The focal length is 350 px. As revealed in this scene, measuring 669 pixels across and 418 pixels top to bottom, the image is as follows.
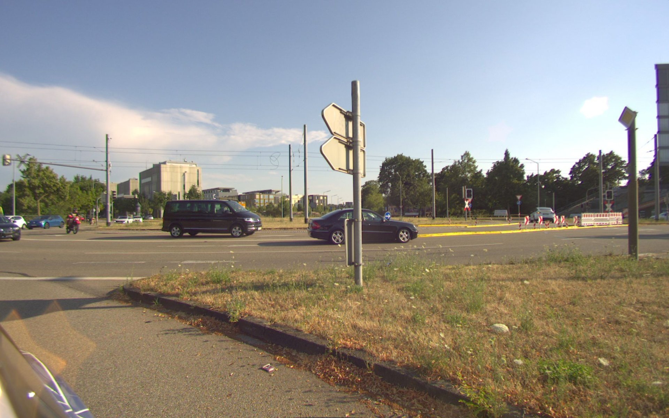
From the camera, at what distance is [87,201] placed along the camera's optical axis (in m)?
77.2

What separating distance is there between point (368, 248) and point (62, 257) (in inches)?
398

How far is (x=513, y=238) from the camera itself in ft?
50.1

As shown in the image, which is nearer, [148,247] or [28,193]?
[148,247]

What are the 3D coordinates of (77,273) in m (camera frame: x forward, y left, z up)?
(8.21, 5.95, -1.51)

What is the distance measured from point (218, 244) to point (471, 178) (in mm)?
64580

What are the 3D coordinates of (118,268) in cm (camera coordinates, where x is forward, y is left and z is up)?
(897, 543, -151)

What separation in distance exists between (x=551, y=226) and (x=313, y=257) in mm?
20076

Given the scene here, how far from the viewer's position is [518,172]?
61.4 meters

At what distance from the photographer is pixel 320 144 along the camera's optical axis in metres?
4.92

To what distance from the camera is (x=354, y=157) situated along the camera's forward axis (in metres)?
5.73

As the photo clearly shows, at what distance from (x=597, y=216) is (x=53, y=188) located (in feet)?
232

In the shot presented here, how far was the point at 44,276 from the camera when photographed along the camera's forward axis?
7944 millimetres

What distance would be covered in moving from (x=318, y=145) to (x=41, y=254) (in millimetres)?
12283

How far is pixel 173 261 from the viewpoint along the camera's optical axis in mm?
9802

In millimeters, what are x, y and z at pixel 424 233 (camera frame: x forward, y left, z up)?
(17470, -4791, -1275)

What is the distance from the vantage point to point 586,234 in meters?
17.6

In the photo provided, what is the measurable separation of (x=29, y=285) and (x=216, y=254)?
4.80 metres

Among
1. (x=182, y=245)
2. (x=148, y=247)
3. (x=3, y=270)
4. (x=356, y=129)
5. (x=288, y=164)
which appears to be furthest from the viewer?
(x=288, y=164)

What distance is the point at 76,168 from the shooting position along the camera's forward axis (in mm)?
32159

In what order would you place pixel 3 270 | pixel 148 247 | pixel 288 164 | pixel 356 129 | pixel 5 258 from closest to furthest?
pixel 356 129 < pixel 3 270 < pixel 5 258 < pixel 148 247 < pixel 288 164

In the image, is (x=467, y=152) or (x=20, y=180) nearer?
(x=20, y=180)

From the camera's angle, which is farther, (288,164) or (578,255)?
(288,164)
